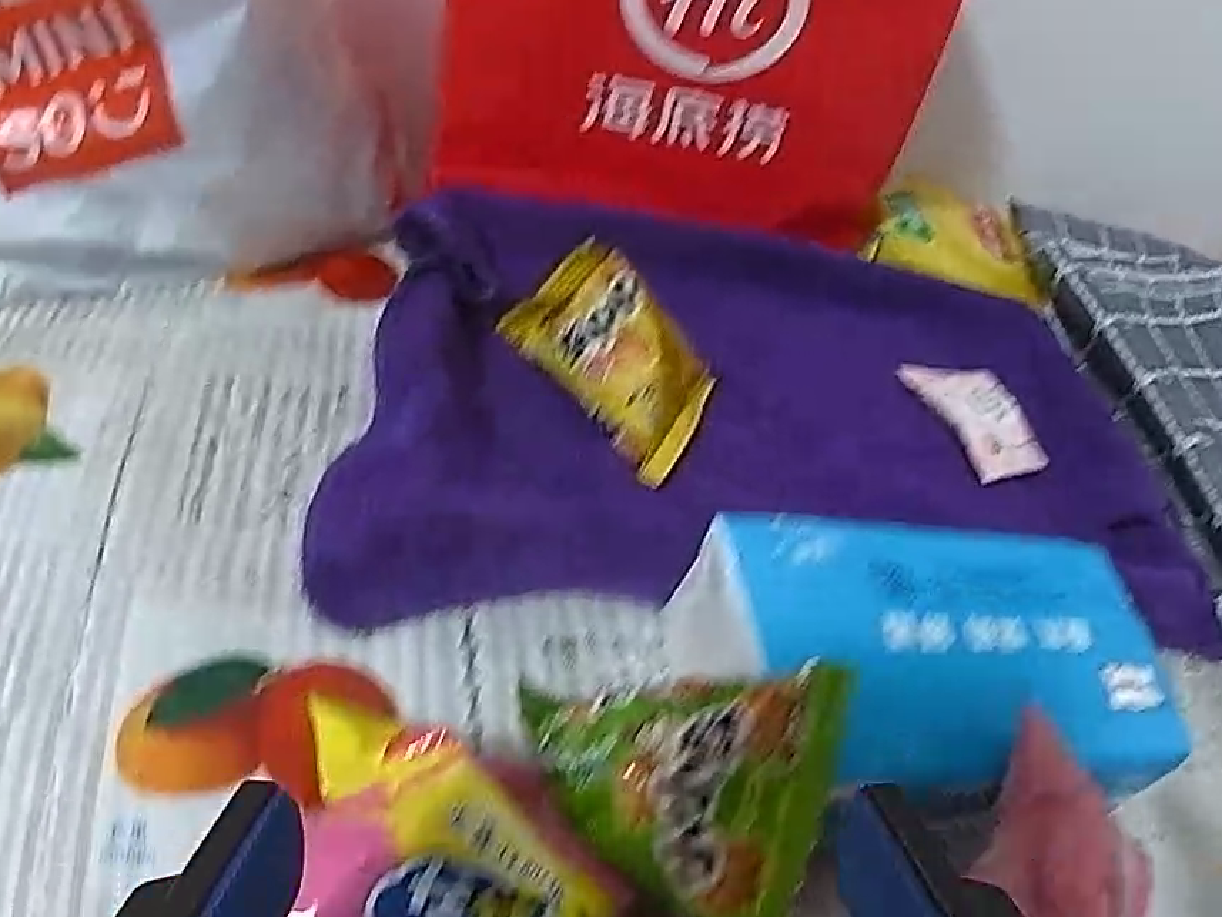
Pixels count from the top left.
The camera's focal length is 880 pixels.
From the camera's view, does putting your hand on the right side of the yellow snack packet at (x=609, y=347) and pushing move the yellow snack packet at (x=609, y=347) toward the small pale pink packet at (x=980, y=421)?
No
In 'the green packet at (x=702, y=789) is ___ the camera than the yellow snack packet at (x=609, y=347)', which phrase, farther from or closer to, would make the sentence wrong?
Farther from
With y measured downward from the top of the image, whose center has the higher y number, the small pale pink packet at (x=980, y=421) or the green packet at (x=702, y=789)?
The green packet
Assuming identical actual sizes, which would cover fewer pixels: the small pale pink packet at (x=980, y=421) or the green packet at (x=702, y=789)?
The small pale pink packet
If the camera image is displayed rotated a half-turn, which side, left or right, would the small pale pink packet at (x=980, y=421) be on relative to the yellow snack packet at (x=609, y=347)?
Left
